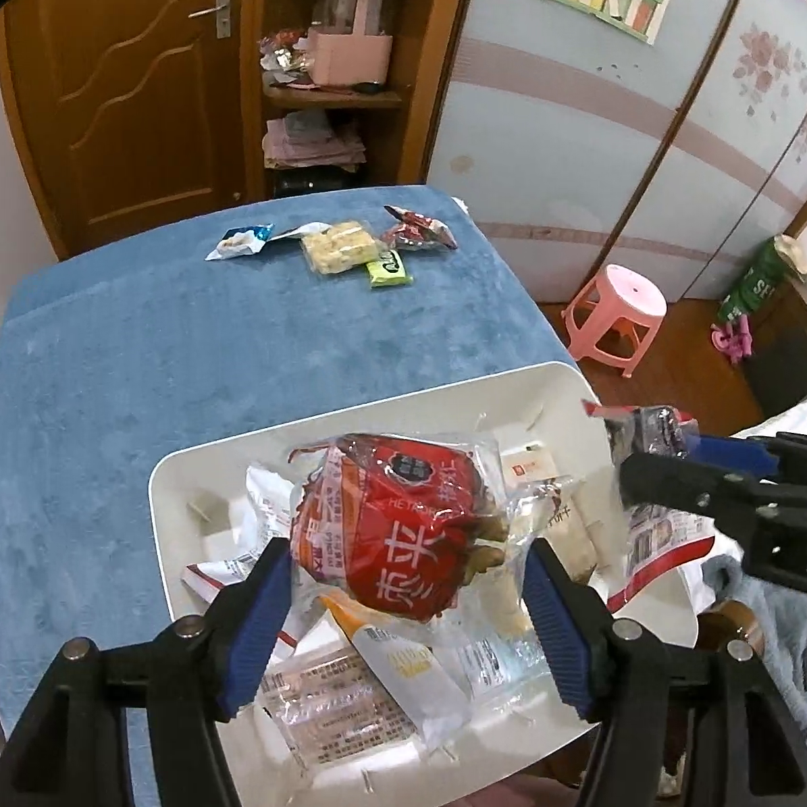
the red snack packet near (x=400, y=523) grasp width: 0.054 meters
